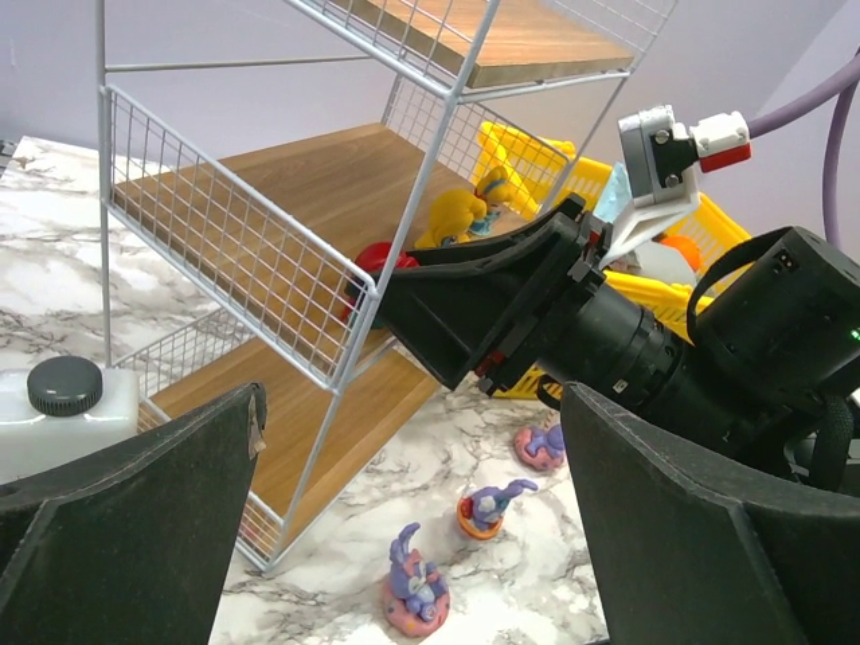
the yellow duck-like toy at pixel (454, 208) approach-axis distance ahead of gripper = 8 in
